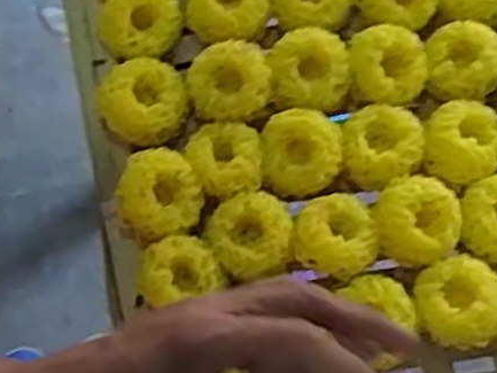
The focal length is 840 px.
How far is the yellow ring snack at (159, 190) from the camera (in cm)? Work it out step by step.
Endpoints: (158, 147), (158, 240)
True size ≈ 5.5 cm
Size in pixels = 240 − 147 = 93 px
Depth = focal length × true size ÷ size in pixels = 840 × 5.5 ÷ 93 = 49.7 cm
